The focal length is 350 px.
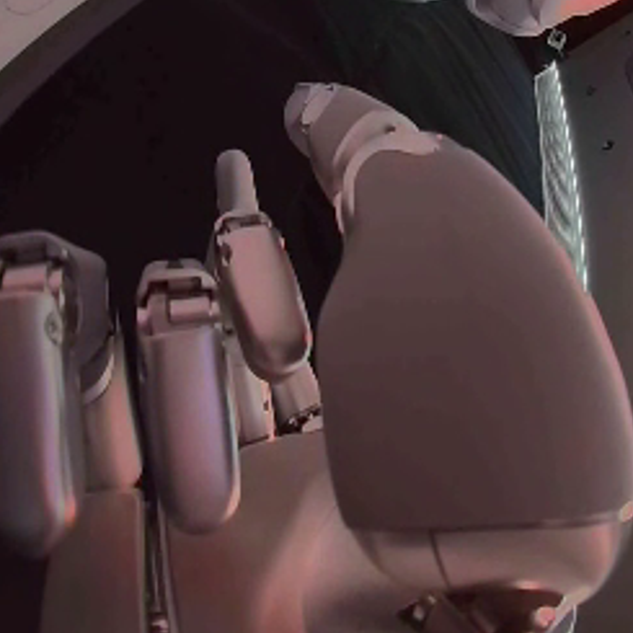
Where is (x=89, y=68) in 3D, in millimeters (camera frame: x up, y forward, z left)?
(167, 240, 210)

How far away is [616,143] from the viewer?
1.580m

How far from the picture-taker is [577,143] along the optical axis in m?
1.835

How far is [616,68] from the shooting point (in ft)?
5.543

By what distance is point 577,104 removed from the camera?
1912mm

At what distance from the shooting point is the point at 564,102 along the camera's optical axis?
2010 mm

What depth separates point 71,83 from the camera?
230 millimetres

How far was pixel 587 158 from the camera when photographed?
1.730 metres

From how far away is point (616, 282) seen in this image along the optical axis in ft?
4.578

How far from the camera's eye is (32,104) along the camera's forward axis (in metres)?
0.208
